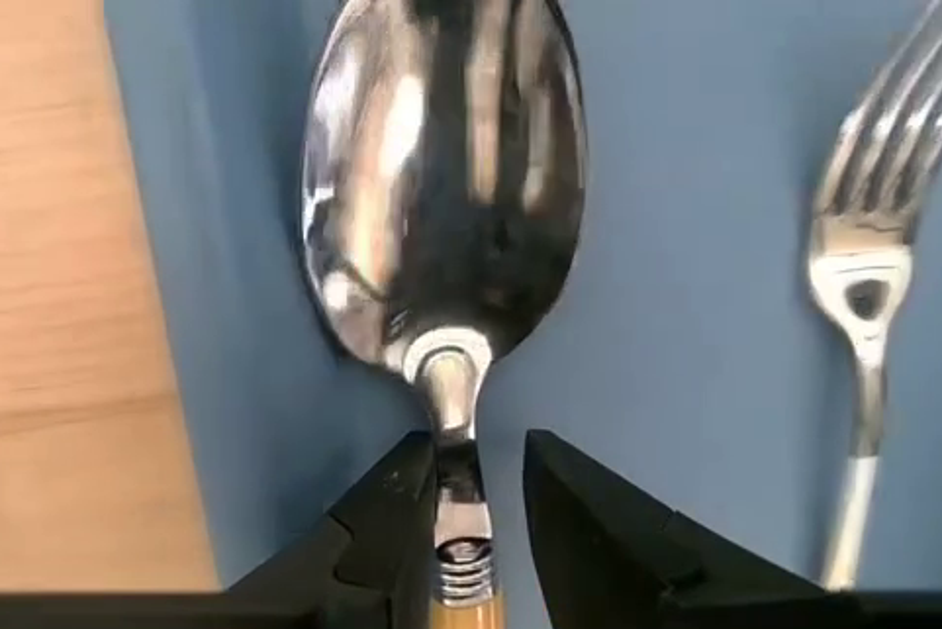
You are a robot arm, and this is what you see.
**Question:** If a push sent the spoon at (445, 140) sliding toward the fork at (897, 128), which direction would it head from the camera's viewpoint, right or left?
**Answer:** Right.

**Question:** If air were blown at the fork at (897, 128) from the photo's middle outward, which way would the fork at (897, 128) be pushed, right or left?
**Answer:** Right.

